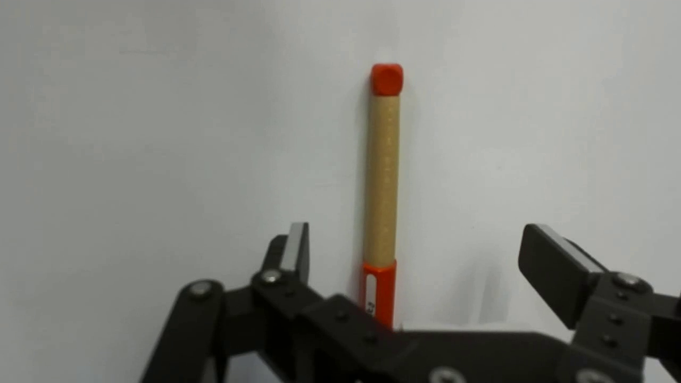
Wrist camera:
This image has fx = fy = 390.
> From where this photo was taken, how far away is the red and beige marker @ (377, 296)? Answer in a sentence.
From the viewpoint of this photo, the red and beige marker @ (377, 296) is 173 mm away.
